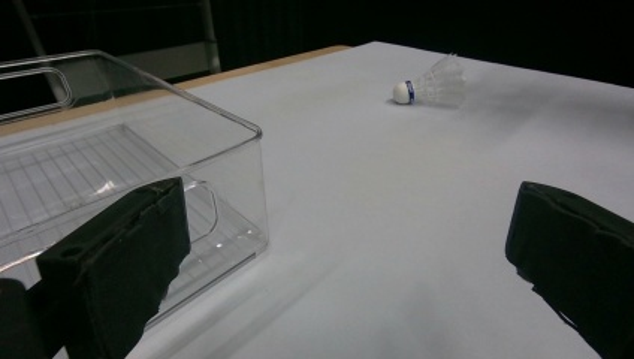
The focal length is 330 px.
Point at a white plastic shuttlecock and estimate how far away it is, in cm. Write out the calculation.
Location: (437, 89)
Edges: (405, 80), (464, 80)
Span in the image = 464 − 405 = 59 px
Actual span ≈ 7.2 cm
Distance from the camera = focal length × actual span ÷ span in the image = 330 × 7.2 ÷ 59 = 40.3 cm
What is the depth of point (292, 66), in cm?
52.1
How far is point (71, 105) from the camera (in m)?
0.326
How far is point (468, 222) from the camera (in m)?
0.226
